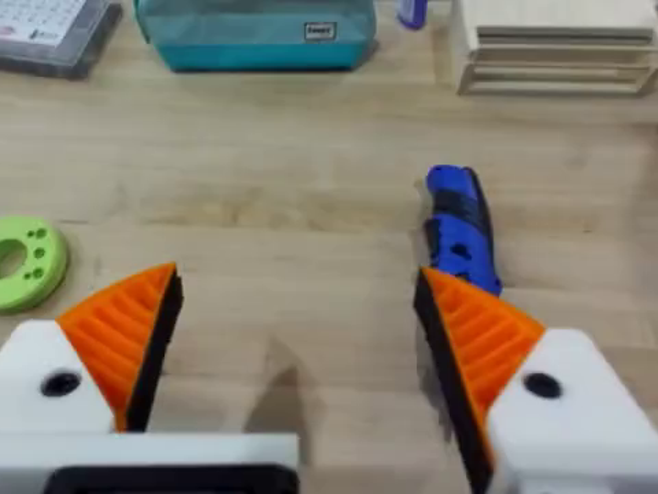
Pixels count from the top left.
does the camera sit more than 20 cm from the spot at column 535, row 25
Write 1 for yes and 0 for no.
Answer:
1
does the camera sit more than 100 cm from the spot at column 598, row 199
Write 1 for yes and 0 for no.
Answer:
0
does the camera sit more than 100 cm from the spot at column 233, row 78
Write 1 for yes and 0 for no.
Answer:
0
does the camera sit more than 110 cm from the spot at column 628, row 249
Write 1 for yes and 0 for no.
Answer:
0
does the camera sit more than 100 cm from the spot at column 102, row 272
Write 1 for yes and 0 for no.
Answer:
0
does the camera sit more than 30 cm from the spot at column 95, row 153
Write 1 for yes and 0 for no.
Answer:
1
